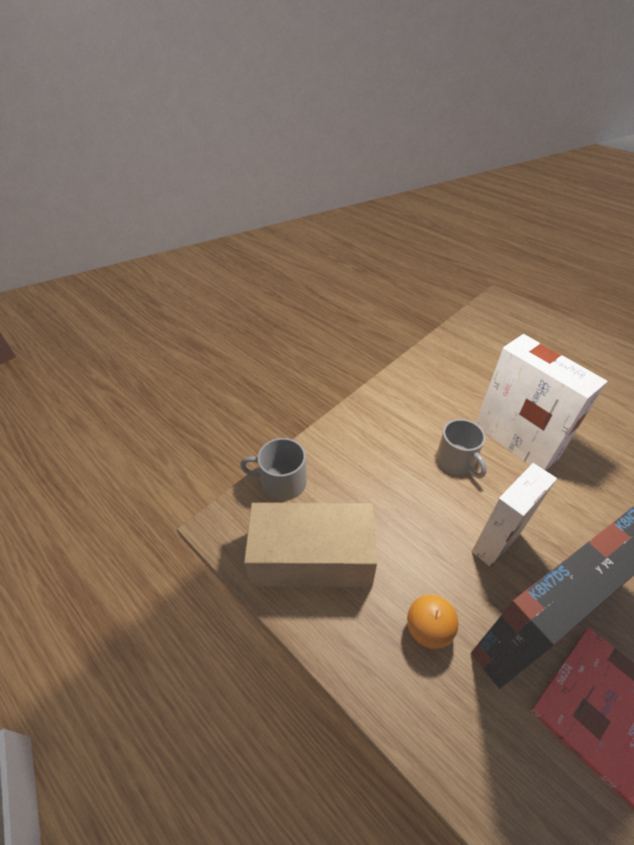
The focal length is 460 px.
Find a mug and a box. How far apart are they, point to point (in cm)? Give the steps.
Mug: at (280, 463), depth ~ 90.6 cm
Box: at (311, 545), depth ~ 70.4 cm
Gap across the image ~ 12.4 cm
Depth gap = 90.6 - 70.4 = 20.2 cm
Straight-line distance = sqrt(gap across the image**2 + depth gap**2) = sqrt(12.4**2 + 20.2**2) = 23.7 cm
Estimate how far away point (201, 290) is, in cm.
256.2
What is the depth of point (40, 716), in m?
1.233
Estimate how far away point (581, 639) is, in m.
0.683
